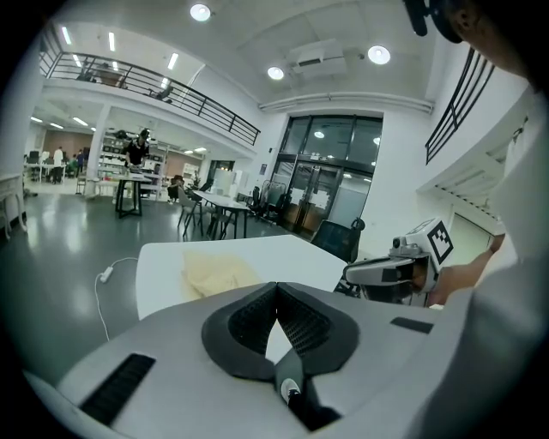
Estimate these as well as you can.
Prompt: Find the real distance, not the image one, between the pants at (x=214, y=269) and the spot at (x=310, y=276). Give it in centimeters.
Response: 45.7 cm

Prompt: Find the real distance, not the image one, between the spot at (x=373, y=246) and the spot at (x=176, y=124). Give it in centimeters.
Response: 657.4 cm

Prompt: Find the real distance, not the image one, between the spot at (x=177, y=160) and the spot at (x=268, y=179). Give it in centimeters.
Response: 540.5 cm

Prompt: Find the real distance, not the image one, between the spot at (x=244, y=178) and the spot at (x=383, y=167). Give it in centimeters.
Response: 507.1 cm

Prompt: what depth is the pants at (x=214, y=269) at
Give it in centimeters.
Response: 43.8 cm

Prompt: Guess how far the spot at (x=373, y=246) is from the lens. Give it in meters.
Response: 2.900 m

